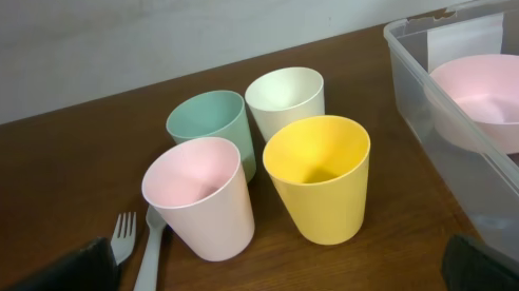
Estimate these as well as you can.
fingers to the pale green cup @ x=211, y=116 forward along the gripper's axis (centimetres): 26.6
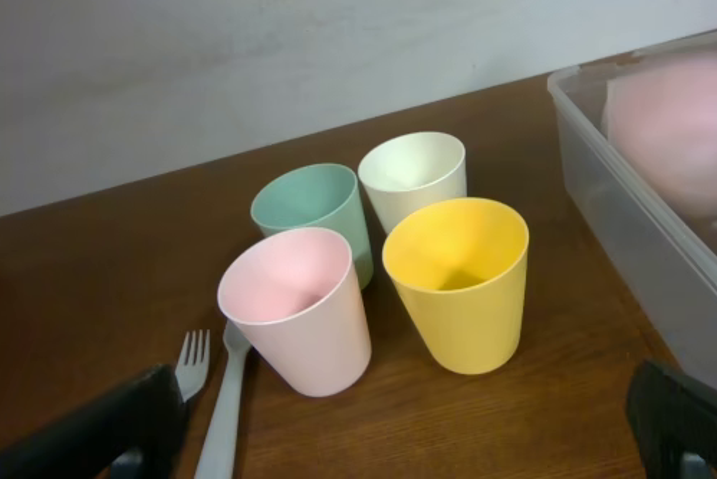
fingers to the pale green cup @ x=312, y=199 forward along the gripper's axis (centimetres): 26.6
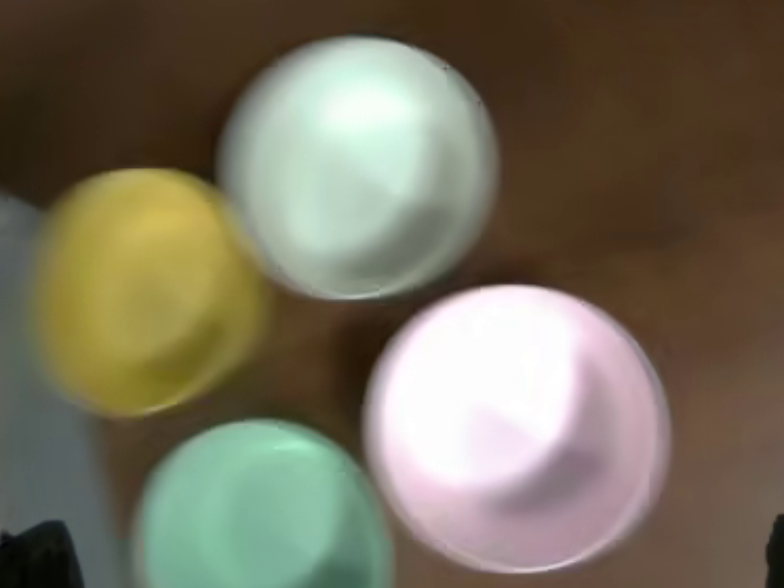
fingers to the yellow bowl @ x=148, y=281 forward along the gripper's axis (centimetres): 27.6
